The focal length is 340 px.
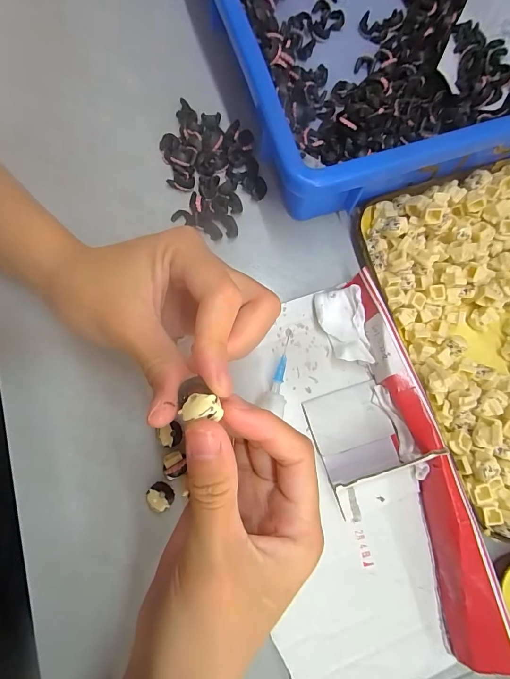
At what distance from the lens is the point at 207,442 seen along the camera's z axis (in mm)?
124

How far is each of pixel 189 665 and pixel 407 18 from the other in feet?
1.453

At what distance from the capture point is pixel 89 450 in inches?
8.76

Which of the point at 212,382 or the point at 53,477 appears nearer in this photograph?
the point at 212,382

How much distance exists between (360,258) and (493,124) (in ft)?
0.352

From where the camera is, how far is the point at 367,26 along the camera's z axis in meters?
0.289

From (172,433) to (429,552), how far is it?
0.579ft

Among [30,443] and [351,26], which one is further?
[351,26]

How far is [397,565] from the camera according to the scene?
0.697 ft

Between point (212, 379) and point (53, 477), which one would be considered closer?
point (212, 379)

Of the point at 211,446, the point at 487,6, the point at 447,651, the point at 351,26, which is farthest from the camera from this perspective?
the point at 351,26

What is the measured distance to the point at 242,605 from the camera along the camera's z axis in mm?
129

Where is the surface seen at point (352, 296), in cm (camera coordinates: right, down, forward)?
(6.7, -3.0, 23.6)

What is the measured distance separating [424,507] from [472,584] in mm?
42

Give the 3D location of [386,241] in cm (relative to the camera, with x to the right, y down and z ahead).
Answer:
(9.4, -7.0, 24.6)

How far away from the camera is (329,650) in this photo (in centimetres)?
20.0

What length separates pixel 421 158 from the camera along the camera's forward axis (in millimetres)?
208

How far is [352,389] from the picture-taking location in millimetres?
232

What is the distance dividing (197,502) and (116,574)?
125mm

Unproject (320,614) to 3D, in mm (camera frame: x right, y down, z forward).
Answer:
(39, 164, 205)

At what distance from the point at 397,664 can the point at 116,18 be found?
511mm

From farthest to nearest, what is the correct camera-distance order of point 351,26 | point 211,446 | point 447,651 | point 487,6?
1. point 351,26
2. point 487,6
3. point 447,651
4. point 211,446

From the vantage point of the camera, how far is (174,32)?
0.292 meters
